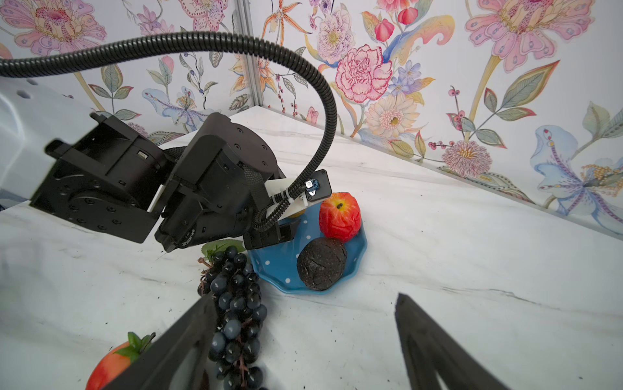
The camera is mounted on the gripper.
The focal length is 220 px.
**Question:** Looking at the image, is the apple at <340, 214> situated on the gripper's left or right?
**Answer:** right

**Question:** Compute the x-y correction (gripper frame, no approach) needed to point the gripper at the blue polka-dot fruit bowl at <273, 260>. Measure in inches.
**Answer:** 2.0 inches to the left and 6.4 inches down

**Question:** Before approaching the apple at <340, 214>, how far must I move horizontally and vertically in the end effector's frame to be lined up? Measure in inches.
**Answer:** 2.0 inches to the right and 3.5 inches down

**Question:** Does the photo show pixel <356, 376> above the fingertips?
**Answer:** no

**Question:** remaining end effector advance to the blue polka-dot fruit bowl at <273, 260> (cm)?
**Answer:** 19.6 centimetres

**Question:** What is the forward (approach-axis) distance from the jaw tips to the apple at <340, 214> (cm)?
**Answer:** 20.9 centimetres

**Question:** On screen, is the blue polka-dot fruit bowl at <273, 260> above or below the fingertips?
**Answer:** above

